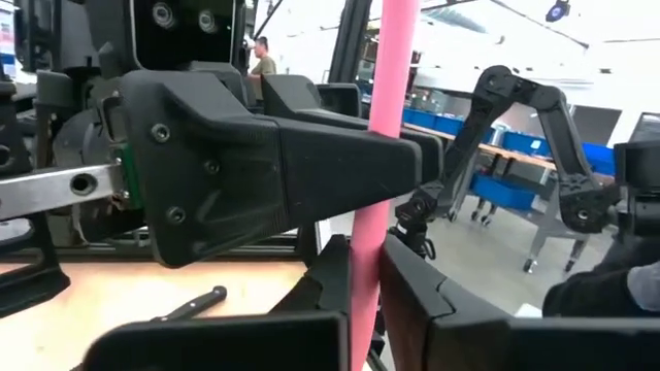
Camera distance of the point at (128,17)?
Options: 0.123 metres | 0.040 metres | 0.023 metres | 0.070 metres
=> 0.123 metres
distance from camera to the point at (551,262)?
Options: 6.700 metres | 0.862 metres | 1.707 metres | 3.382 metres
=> 3.382 metres
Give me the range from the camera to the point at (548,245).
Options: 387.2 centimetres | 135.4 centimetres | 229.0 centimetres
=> 387.2 centimetres
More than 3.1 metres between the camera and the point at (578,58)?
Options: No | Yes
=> Yes
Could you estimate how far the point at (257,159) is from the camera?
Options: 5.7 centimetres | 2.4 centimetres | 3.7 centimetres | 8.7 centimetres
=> 8.7 centimetres
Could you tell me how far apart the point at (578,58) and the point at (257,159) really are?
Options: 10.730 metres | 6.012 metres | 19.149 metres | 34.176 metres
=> 6.012 metres
